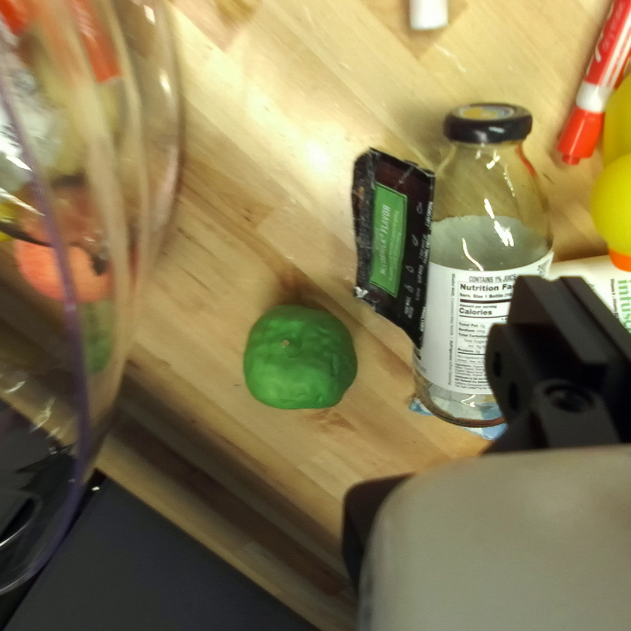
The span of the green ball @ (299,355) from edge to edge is 2.8 inches.
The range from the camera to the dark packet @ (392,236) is 13.3 inches.
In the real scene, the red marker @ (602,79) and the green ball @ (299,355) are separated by 8.5 inches, point to point.
